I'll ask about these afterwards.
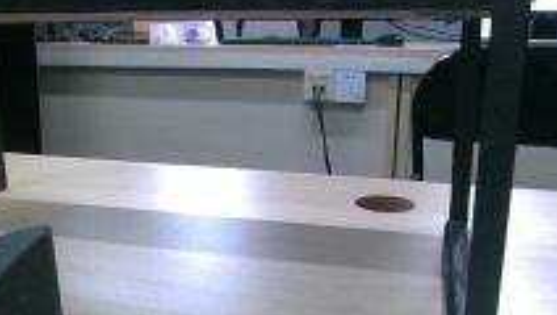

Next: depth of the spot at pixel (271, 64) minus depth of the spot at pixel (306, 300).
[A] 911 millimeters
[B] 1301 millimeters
[B]
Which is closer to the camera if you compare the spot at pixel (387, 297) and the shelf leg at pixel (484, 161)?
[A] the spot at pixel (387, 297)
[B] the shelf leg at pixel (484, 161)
[B]
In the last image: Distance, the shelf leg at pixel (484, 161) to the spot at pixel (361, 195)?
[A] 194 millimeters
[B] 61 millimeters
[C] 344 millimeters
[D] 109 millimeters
[C]
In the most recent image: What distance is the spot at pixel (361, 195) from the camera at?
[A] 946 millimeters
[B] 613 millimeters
[B]
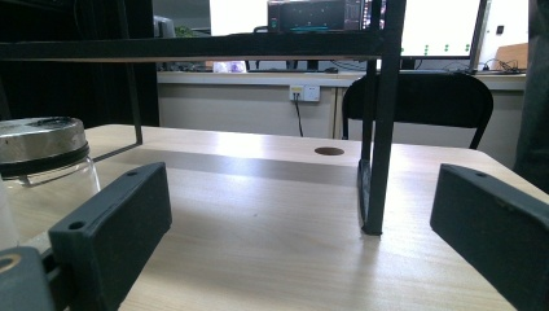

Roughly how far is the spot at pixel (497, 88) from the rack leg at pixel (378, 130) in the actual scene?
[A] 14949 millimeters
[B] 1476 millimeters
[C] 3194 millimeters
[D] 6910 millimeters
[B]
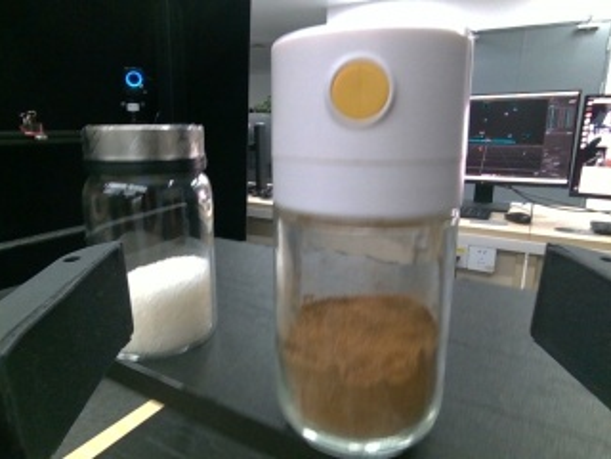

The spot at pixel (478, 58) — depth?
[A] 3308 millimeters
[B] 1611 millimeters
[A]
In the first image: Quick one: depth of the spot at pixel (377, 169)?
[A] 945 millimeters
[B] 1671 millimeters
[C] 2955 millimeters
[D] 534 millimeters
[B]
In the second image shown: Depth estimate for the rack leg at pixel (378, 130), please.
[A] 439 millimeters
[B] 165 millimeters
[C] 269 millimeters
[C]
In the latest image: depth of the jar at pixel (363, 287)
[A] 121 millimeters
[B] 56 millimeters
[A]
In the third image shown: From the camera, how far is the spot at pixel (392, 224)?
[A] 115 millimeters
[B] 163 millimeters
[A]
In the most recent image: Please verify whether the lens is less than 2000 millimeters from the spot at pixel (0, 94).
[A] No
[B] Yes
[B]
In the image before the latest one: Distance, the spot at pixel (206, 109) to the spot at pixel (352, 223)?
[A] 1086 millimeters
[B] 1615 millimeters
[B]
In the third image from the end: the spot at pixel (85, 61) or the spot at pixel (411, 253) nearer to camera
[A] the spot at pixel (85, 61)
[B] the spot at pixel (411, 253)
[B]
